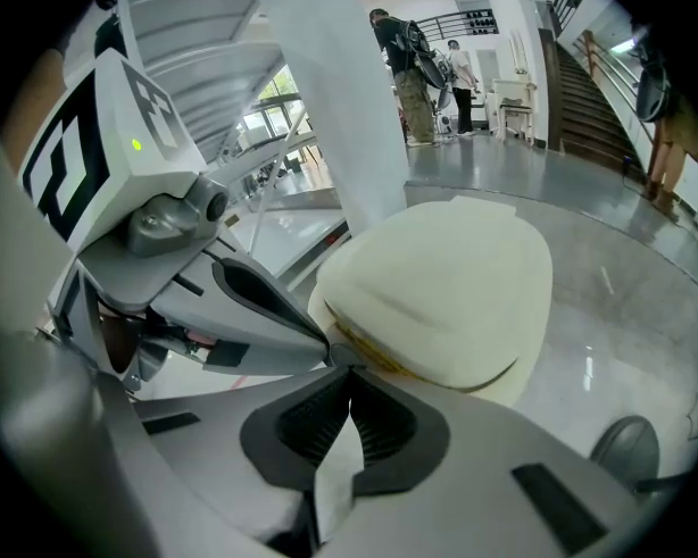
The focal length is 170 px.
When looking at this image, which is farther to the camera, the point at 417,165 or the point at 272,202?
the point at 272,202

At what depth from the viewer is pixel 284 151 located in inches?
19.50

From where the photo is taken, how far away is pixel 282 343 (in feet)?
0.272

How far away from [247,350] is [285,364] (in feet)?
0.090

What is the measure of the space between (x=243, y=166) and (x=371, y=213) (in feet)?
1.642

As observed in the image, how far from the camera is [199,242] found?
8.5cm

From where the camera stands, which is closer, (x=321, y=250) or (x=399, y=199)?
(x=399, y=199)

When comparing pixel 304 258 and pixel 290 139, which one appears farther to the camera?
pixel 304 258

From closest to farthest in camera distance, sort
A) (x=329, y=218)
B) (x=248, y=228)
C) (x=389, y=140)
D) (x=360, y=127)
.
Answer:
(x=360, y=127) → (x=389, y=140) → (x=329, y=218) → (x=248, y=228)

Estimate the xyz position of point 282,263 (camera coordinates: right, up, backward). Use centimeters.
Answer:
(-29.1, 6.9, -71.7)

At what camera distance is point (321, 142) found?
1.706 ft

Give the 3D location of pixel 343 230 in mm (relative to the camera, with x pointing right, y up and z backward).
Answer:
(-27, 255, -863)

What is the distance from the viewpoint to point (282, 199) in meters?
1.292

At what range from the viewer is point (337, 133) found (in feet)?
1.510

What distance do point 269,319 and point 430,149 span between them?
1791mm

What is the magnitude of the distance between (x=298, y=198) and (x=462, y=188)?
1054mm

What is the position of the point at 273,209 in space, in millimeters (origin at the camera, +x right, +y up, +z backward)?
(-734, 669, -1504)

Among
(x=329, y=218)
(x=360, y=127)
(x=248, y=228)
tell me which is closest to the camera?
(x=360, y=127)

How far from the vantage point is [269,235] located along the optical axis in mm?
1009

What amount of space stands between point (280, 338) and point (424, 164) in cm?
113.2

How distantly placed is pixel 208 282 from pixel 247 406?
2.55 inches

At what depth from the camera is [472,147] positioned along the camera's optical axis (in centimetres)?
104.0

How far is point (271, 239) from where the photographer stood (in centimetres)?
96.3
